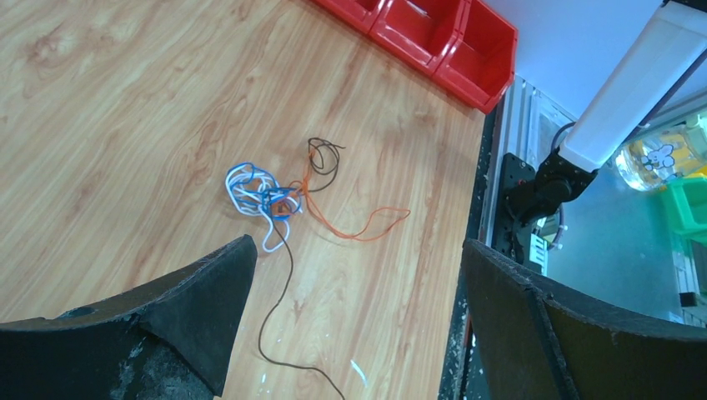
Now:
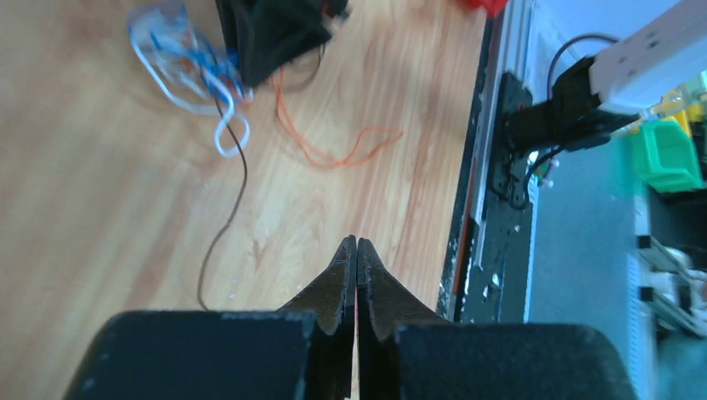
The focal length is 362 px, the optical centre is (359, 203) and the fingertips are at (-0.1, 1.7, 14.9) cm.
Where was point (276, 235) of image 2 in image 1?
[310, 297]
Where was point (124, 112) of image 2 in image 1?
[215, 220]
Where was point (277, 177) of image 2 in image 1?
[311, 255]
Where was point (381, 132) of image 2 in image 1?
[392, 213]
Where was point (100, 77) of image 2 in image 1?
[203, 199]
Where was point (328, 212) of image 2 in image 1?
[350, 278]
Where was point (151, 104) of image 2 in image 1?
[230, 213]
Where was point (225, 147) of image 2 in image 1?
[270, 247]
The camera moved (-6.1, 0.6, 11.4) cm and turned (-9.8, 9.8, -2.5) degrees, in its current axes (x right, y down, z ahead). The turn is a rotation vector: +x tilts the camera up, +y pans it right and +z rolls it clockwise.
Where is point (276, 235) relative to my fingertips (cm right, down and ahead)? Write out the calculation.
Match in image 1: (310, 297)
Lens distortion: small
Without the rotation = (310, 297) rotated by (9.8, -9.8, 2.5) degrees = (244, 232)
Shift in x = 244 - 276 = -32 px
Pixels from centre = 244 - 359 = -115 px
Depth = (focal length × move right - pixels from centre × move ahead) / shift = (362 × (-6.1) - (-115) × 11.4) / (-32) = (-2208.2 - (-1311)) / (-32) = -897.2 / (-32) = 28.0 cm
Right of the camera = (x - centre x) × depth / focal length = (276 - 359) × 28.0 / 362 = -6.4 cm
Down from the camera = (y - centre y) × depth / focal length = (235 - 203) × 28.0 / 362 = 2.5 cm
From the fingertips = (right, down, depth) - fingertips = (-6.4, 2.5, 28.0) - (-0.1, 1.7, 14.9) = (-6.3, 0.8, 13.1) cm
Is that point where the fingertips would close? no
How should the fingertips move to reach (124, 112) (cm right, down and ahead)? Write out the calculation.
Match in image 1: (215, 220)
Lens distortion: small
Without the rotation = (215, 220) rotated by (9.8, -9.8, 2.5) degrees = (136, 148)
Shift in y = 148 - 112 = 36 px
Pixels from centre = 148 - 203 = -55 px
Depth = (focal length × move down - pixels from centre × move ahead) / shift = (362 × 0.6 - (-55) × 11.4) / 36 = (217.2 - (-627)) / 36 = 844.2 / 36 = 23.5 cm
Right of the camera ≈ -15.5 cm
Down from the camera ≈ -5.9 cm
From the fingertips = (right, down, depth) - fingertips = (-15.5, -5.9, 23.5) - (-0.1, 1.7, 14.9) = (-15.4, -7.6, 8.6) cm
Is that point where the fingertips would close? no
